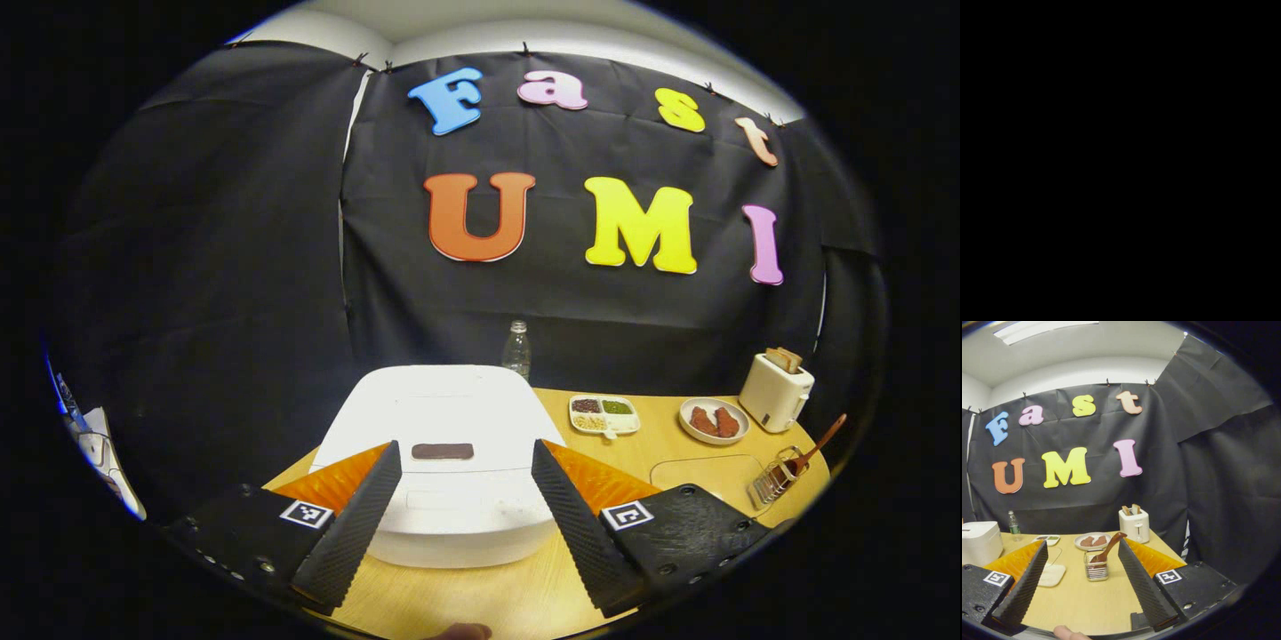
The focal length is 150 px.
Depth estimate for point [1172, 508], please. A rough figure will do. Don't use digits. One hundred five centimetres.
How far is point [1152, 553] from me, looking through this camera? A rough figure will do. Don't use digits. Twelve centimetres.
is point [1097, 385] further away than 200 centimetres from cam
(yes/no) No.
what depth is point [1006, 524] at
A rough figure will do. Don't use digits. Eighty-one centimetres.
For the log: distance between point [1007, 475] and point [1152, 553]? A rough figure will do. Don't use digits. One hundred sixteen centimetres.
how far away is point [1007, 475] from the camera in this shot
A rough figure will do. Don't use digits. Eighty-five centimetres.
